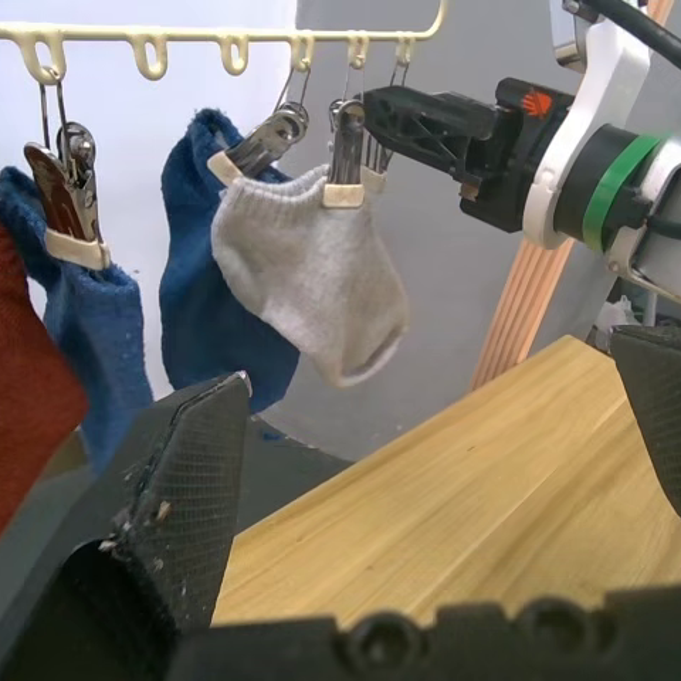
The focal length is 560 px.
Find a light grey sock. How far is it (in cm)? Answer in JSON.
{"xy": [307, 266], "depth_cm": 28.6}
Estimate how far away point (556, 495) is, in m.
0.409
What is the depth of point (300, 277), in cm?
28.9
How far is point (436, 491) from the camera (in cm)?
39.0
